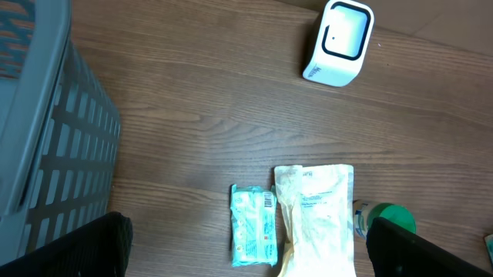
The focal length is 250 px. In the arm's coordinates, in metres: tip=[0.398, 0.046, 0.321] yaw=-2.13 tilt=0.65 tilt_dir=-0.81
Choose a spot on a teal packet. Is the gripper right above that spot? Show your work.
Teal packet: pixel (254, 200)
Where the gripper would land: (209, 191)
Error right in the image ≈ 0.071 m
Error up in the image ≈ -0.013 m
Image right, in the arm's axes = (cos(yaw), sin(yaw)) = (cos(-2.13), sin(-2.13)) = (-0.531, -0.848)
Image up, in the arm's axes = (-sin(yaw), cos(yaw)) = (0.848, -0.531)
Move = error right * image right + error up * image up = 0.071 * (-0.531, -0.848) + (-0.013) * (0.848, -0.531) = (-0.049, -0.053) m
Goal = tip + move = (0.398, 0.046) + (-0.049, -0.053) = (0.349, -0.007) m
Length of the move = sqrt((-0.049)^2 + (-0.053)^2) = 0.072 m
Lined up (within 0.02 m)? 0.072 >= 0.02, so no
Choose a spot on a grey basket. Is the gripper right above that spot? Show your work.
Grey basket: pixel (60, 116)
Where the gripper would land: (209, 191)
Error right in the image ≈ -0.121 m
Error up in the image ≈ 0.063 m
Image right, in the arm's axes = (cos(yaw), sin(yaw)) = (cos(-2.13), sin(-2.13)) = (-0.531, -0.848)
Image up, in the arm's axes = (-sin(yaw), cos(yaw)) = (0.848, -0.531)
Move = error right * image right + error up * image up = -0.121 * (-0.531, -0.848) + 0.063 * (0.848, -0.531) = (0.118, 0.069) m
Goal = tip + move = (0.398, 0.046) + (0.118, 0.069) = (0.516, 0.115) m
Length of the move = sqrt(0.118^2 + 0.069^2) = 0.137 m
Lined up (within 0.02 m)? 0.137 >= 0.02, so no
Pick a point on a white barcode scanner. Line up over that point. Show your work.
White barcode scanner: pixel (337, 43)
Where the gripper would land: (209, 191)
Error right in the image ≈ 0.201 m
Error up in the image ≈ 0.245 m
Image right, in the arm's axes = (cos(yaw), sin(yaw)) = (cos(-2.13), sin(-2.13)) = (-0.531, -0.848)
Image up, in the arm's axes = (-sin(yaw), cos(yaw)) = (0.848, -0.531)
Move = error right * image right + error up * image up = 0.201 * (-0.531, -0.848) + 0.245 * (0.848, -0.531) = (0.101, -0.301) m
Goal = tip + move = (0.398, 0.046) + (0.101, -0.301) = (0.499, -0.255) m
Length of the move = sqrt(0.101^2 + (-0.301)^2) = 0.317 m
Already lined up (within 0.02 m)? 0.317 >= 0.02, so no
